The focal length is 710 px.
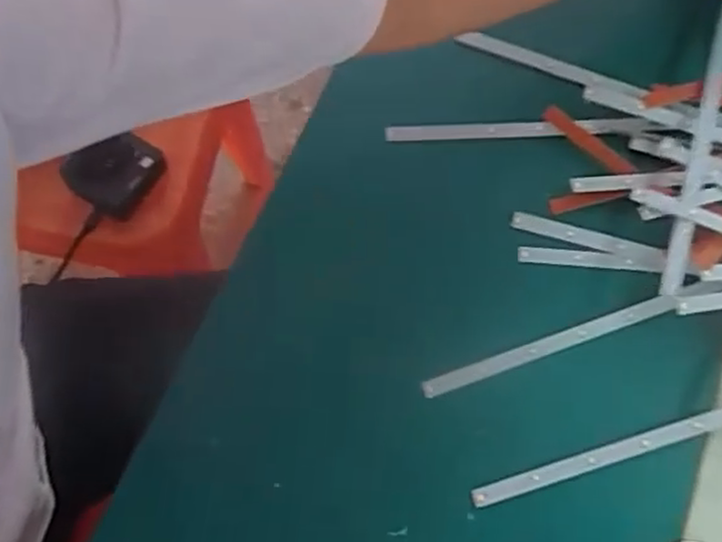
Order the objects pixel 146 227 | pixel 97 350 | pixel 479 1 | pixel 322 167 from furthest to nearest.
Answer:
pixel 146 227
pixel 97 350
pixel 322 167
pixel 479 1

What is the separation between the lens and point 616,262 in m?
0.452

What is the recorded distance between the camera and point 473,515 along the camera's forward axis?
39.4 cm

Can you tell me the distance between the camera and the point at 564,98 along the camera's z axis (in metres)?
0.486

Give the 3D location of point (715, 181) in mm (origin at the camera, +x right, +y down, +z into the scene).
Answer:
(222, -56, 445)

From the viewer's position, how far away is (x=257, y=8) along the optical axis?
11.49 inches

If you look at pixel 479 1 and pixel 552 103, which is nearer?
pixel 479 1

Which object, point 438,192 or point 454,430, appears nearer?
point 454,430

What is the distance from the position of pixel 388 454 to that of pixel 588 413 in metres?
0.121

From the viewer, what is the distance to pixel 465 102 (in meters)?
0.483

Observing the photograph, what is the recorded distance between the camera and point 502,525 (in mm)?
392

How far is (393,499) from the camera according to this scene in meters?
0.400

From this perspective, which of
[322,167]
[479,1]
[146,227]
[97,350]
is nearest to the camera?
[479,1]

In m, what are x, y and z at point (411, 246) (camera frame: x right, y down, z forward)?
(0.032, -0.015, 0.449)

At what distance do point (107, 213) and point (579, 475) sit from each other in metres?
0.528

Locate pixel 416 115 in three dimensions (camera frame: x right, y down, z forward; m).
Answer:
(0.038, -0.104, 0.478)

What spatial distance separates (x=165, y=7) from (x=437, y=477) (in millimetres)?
280

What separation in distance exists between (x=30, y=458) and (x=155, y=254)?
1.123 ft

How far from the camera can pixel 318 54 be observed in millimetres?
323

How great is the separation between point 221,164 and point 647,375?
100.8cm

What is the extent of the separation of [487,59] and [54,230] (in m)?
0.474

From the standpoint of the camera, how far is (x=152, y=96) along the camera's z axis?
31.0cm

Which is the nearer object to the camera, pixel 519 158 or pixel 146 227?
pixel 519 158
